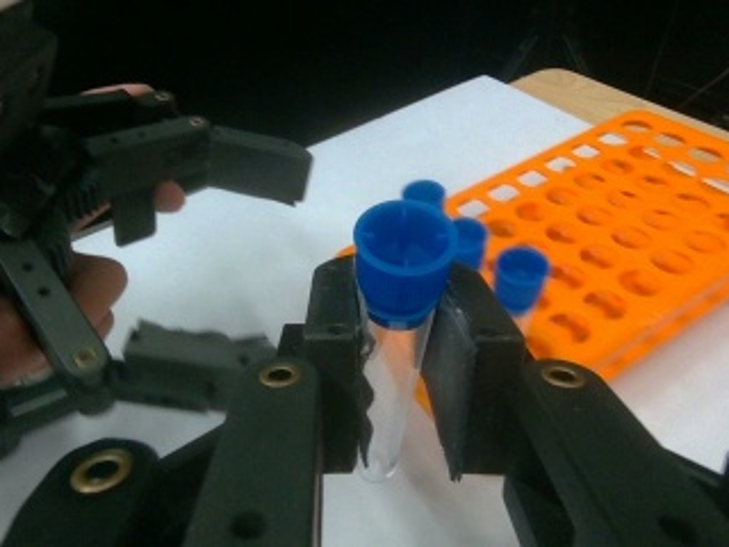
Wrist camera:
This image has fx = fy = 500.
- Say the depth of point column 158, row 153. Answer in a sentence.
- The distance between the lens and point column 158, row 153 is 0.177 m.
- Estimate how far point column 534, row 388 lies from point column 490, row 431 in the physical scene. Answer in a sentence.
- Measured in 3D, the distance from point column 490, row 431 to point column 534, row 388 is 0.015 m.
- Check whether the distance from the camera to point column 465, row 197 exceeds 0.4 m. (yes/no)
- no
